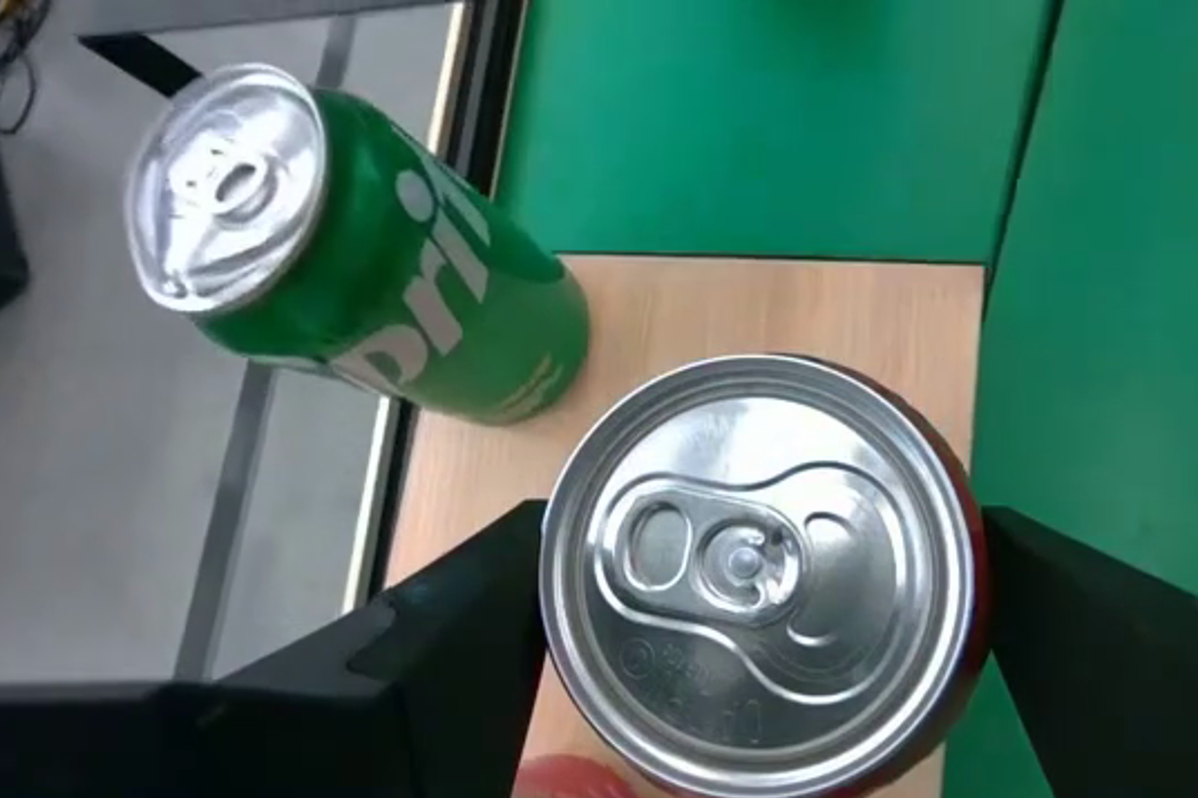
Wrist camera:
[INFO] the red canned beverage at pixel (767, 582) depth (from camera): 86 millimetres.
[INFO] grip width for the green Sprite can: 58 millimetres.
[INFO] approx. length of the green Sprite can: 124 millimetres.
